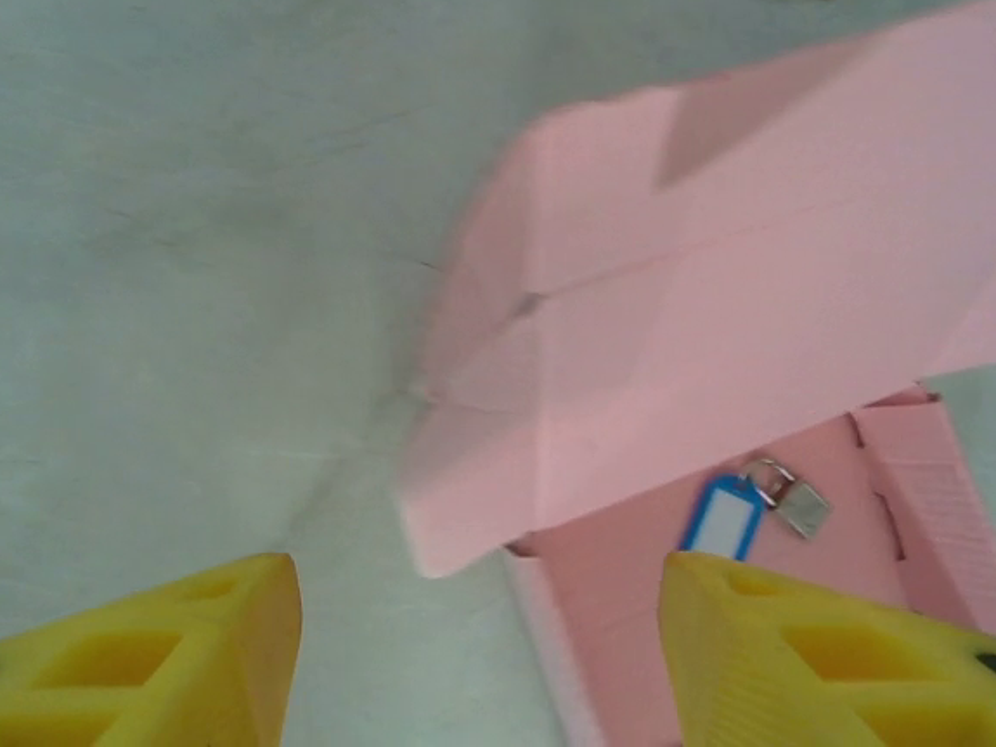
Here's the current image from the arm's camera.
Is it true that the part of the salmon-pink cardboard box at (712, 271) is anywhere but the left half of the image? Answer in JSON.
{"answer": "yes"}

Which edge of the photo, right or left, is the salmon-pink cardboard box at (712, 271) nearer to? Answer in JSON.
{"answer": "right"}

